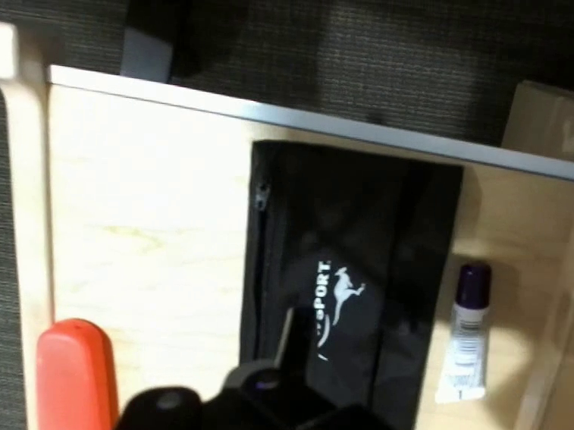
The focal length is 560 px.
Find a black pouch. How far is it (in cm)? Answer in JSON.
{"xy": [346, 243], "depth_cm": 27.6}
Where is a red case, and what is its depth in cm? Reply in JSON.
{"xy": [73, 409], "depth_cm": 32.7}
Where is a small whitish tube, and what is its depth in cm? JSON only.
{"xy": [465, 340], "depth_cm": 29.2}
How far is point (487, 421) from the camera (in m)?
0.329
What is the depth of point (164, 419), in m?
0.101
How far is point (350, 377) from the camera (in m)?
0.305
